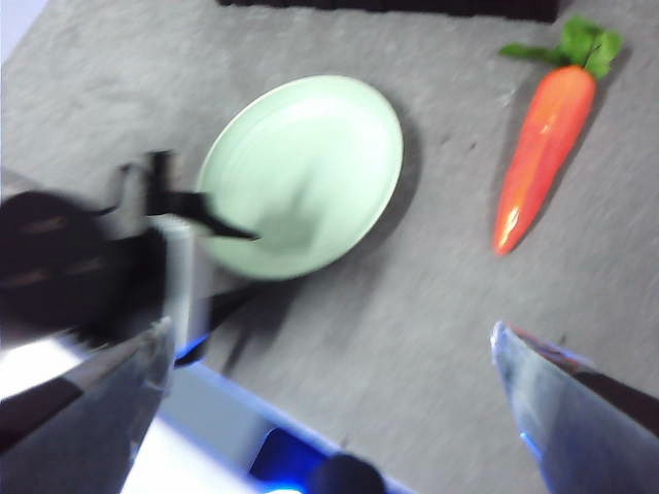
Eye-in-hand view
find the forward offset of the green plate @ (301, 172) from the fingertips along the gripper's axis approx. 31.5 cm
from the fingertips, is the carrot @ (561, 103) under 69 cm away yes
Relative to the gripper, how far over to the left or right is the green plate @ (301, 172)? left by 3.3 cm
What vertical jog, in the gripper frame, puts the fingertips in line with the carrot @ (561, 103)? up by 4.7 cm
